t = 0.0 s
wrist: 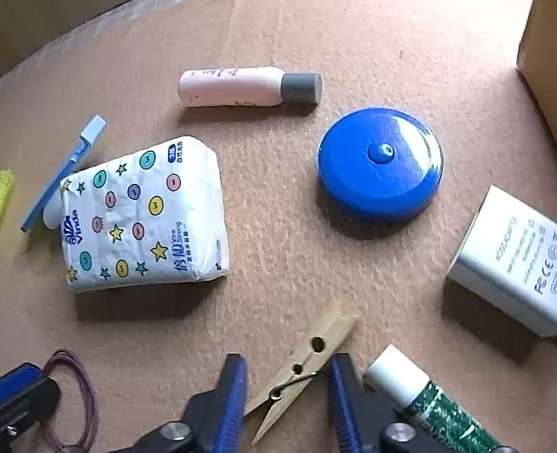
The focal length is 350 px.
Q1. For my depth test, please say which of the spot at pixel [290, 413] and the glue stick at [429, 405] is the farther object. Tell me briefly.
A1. Farther: the spot at pixel [290, 413]

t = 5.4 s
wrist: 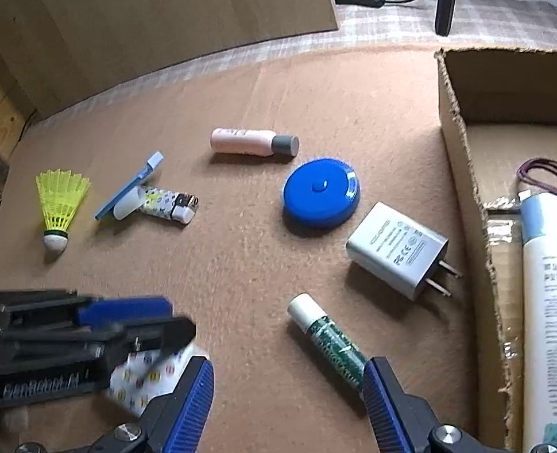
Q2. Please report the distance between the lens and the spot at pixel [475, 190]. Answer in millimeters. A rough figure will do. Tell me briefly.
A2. Looks like 136 mm.

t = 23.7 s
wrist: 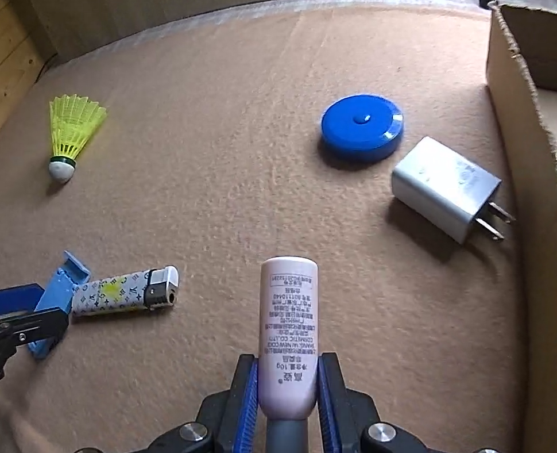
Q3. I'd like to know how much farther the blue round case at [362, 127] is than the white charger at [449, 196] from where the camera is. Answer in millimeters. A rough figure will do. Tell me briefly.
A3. Around 48 mm deeper.

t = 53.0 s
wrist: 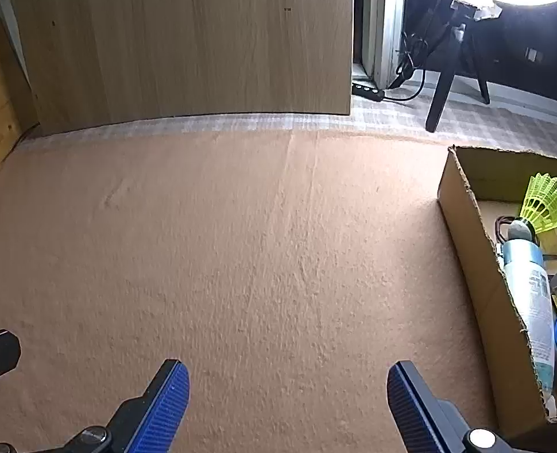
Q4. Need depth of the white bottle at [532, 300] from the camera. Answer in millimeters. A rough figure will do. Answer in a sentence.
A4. The depth is 216 mm.

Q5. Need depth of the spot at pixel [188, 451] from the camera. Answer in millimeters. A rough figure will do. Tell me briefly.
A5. 198 mm from the camera.

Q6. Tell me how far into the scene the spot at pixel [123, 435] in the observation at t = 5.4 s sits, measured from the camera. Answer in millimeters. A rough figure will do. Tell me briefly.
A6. Close to 68 mm.

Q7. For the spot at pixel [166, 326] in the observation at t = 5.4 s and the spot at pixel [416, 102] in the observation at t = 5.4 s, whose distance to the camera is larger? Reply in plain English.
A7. Farther: the spot at pixel [416, 102] in the observation at t = 5.4 s

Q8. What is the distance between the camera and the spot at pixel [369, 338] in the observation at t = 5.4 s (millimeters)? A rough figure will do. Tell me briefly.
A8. 180 mm.

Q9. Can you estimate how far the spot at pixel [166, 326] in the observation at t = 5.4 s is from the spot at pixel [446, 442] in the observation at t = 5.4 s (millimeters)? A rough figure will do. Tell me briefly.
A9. Somewhere around 147 mm.

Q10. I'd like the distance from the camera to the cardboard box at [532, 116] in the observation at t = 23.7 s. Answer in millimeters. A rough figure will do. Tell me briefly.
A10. 120 mm.

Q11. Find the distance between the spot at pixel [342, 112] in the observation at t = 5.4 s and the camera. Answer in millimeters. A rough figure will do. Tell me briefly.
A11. Approximately 272 mm.

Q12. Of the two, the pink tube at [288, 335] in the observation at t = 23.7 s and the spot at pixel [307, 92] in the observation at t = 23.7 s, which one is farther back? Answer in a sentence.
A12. The more distant is the spot at pixel [307, 92] in the observation at t = 23.7 s.

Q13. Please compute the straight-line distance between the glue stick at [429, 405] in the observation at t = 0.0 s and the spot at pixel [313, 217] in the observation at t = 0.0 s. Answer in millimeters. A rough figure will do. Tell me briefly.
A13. Just about 84 mm.

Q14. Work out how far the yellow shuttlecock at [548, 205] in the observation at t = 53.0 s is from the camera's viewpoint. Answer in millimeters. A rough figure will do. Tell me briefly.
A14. About 269 mm from the camera.

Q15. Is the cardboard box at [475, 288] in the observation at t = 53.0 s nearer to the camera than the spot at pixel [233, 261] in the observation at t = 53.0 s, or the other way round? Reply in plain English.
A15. The cardboard box at [475, 288] in the observation at t = 53.0 s, I think.

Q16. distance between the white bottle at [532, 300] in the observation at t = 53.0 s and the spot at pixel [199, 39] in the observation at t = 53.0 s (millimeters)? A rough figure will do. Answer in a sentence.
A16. That's roughly 490 mm.

